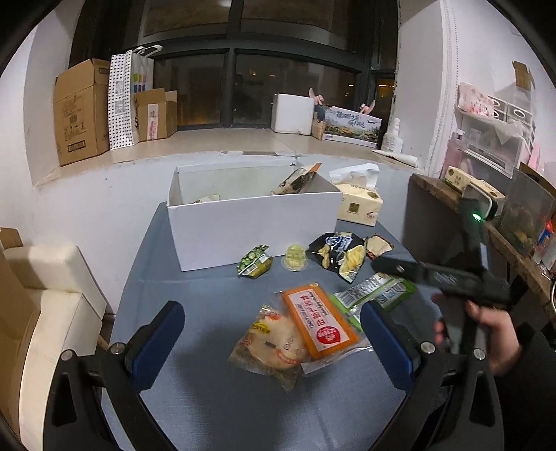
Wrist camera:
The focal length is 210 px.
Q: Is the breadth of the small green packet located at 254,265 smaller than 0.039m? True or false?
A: False
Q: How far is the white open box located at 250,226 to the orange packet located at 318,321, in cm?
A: I get 17.1cm.
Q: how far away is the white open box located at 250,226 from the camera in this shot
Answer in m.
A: It's roughly 0.323m from the lens.
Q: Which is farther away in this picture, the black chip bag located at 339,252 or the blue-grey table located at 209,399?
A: It would be the black chip bag.
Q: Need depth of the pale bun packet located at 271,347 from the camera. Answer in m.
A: Estimated at 0.221m.
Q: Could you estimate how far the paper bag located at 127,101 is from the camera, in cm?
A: Around 51.4cm.
